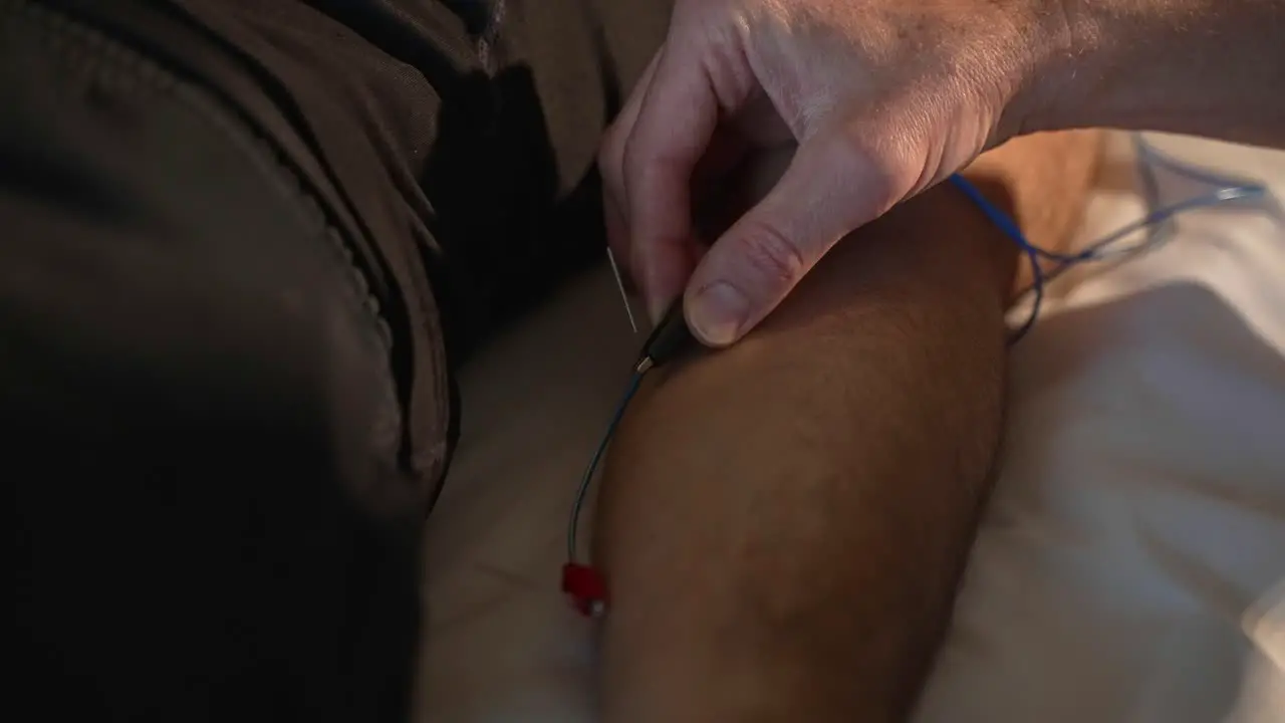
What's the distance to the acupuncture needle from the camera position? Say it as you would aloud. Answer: fifty-two centimetres
